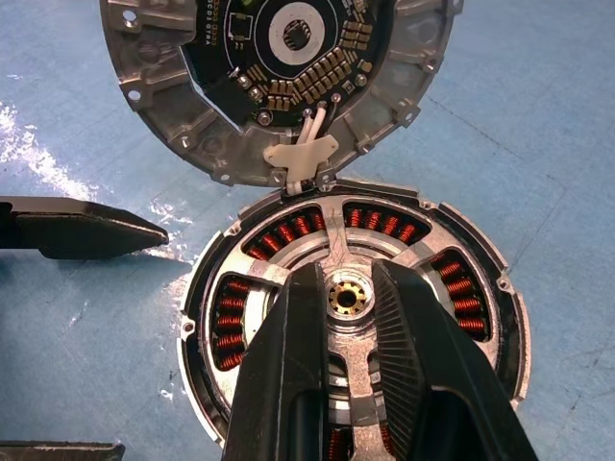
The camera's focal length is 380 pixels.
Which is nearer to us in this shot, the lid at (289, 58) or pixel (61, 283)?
The lid at (289, 58), I think.
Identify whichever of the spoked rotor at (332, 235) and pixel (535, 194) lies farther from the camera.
pixel (535, 194)
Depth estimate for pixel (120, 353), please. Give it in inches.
Pixel (120, 353) sits about 5.7 in away.
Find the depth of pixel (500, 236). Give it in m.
Maybe 0.154 m.
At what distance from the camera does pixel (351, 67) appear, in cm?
Close to 11.0 cm.
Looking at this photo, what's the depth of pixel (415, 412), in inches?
About 2.5 in.
